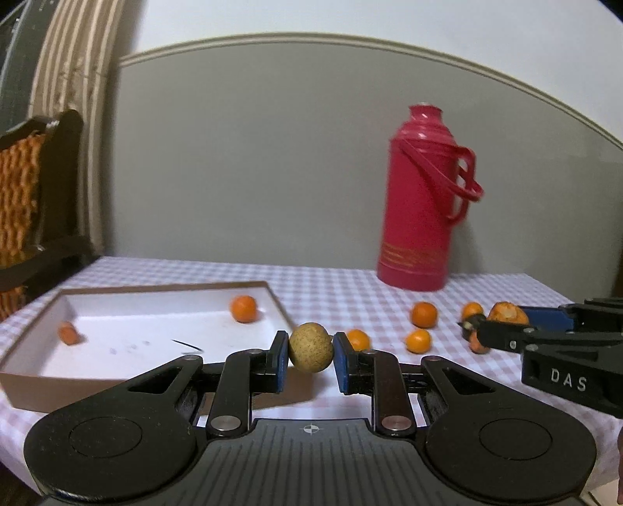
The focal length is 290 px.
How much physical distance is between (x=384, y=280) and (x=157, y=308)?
16.71 inches

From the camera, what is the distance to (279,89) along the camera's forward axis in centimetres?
57.1

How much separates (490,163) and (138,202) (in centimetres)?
91.0

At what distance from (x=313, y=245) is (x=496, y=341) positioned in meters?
0.541

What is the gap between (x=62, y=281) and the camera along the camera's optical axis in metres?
0.495

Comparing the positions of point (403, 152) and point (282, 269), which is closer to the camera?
point (403, 152)

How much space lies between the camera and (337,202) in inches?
25.50

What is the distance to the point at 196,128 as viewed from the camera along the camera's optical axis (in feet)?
1.948

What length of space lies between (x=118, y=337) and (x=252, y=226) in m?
0.416

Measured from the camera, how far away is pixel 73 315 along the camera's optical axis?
1.064 feet

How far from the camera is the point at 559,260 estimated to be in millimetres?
682

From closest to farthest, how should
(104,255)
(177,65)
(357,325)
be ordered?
(357,325), (177,65), (104,255)

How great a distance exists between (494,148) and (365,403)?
2.295 ft

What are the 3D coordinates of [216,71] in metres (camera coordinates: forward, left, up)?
(0.553, 0.227, 0.468)

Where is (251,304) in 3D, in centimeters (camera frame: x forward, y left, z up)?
(38.4, 8.1, -5.0)

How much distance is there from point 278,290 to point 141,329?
0.813 ft

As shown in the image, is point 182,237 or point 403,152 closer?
point 403,152

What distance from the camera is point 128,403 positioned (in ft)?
0.197

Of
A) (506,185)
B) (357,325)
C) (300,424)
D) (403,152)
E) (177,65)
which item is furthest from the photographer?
(506,185)

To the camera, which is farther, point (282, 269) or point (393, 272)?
point (282, 269)

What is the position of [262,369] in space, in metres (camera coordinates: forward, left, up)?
(0.103, 0.018, -0.038)

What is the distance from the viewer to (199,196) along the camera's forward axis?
0.642m

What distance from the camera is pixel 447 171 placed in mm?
477
